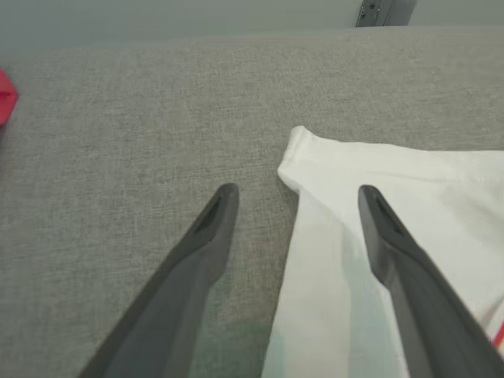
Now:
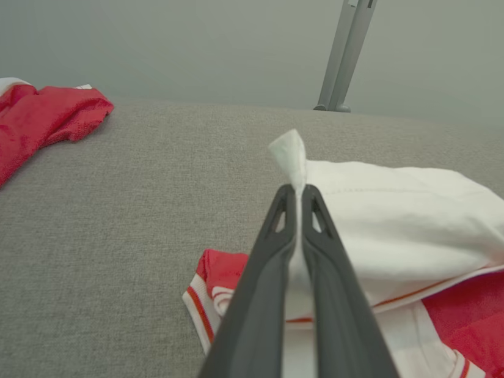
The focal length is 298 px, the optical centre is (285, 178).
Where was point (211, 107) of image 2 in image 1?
[206, 61]
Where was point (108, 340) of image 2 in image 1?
out of view
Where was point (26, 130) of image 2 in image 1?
out of view
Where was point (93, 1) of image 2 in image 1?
out of view
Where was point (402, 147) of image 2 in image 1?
out of view
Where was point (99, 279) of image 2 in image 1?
out of view
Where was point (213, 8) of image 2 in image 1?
out of view
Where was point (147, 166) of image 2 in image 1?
[81, 292]
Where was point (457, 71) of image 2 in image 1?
out of view
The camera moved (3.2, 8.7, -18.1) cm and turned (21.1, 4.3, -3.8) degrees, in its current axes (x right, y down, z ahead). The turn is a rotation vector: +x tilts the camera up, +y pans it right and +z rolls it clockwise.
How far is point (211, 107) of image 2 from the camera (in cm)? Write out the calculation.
Match in image 1: (206, 61)
Lens distortion: small
Without the rotation = (206, 61) rotated by (-21.1, -4.3, 3.8) degrees = (192, 170)
Disparity in y = 170 − 107 = 63 px
Pixels from centre = 170 − 178 = -8 px
Depth = (focal length × move down − pixels from centre × move ahead) ÷ disparity = (298 × 8.7 − (-8) × (-18.1)) ÷ 63 = (2592.6 − 144.8) ÷ 63 = 2447.8 ÷ 63 = 38.9 cm
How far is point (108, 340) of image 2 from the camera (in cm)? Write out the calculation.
Match in image 1: out of view, so can't triangulate
Estimated depth ≈ 15.9 cm
